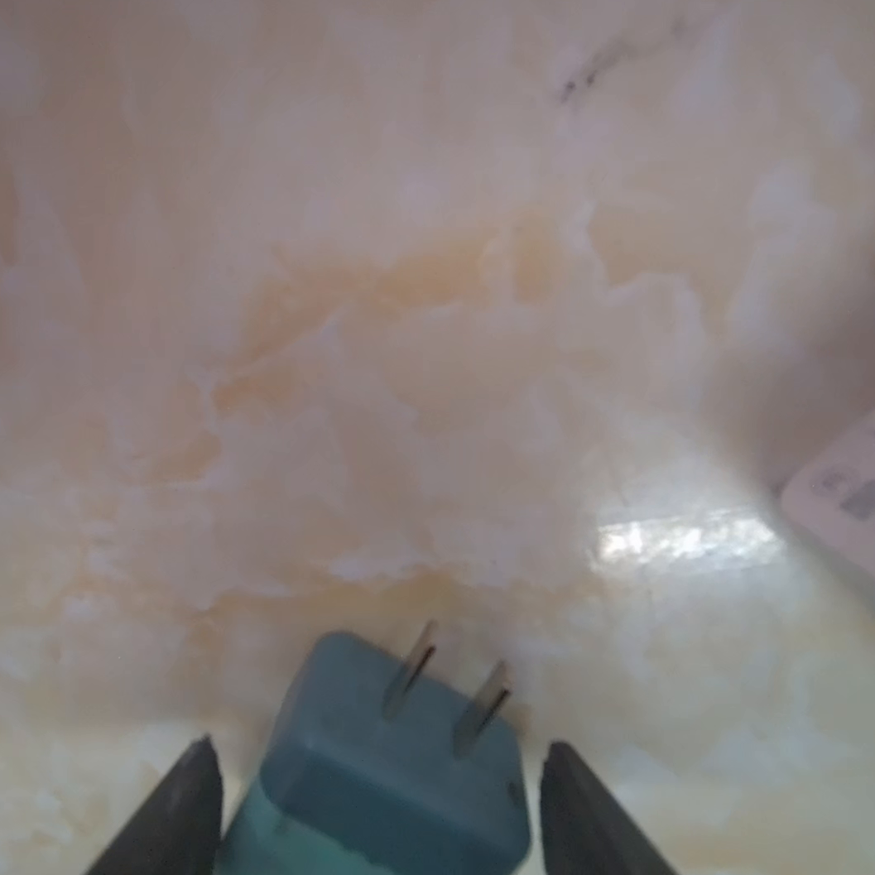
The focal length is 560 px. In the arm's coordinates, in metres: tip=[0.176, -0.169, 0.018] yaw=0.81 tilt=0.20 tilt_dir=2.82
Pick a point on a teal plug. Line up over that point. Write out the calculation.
Teal plug: at (382, 812)
Where the gripper would land: (379, 771)
Error right in the picture ≈ 0.002 m
Error up in the picture ≈ 0.006 m (measured in the arm's xy plane; from this camera angle, the point appears below the landing spot)
Picture right, in the arm's axes = (cos(yaw), sin(yaw)) = (cos(0.81), sin(0.81)) = (0.689, 0.724)
Picture up, in the arm's axes = (-sin(yaw), cos(yaw)) = (-0.724, 0.689)
Move = error right × picture right + error up × picture up = 0.002 × (0.689, 0.724) + 0.006 × (-0.724, 0.689) = (-0.003, 0.006) m
Goal = tip + move = (0.176, -0.169) + (-0.003, 0.006) = (0.173, -0.163) m
Distance to move = √((-0.003)² + 0.006²) = 0.007 m
Lined up already (within 0.02 m)? 0.007 < 0.02, so yes
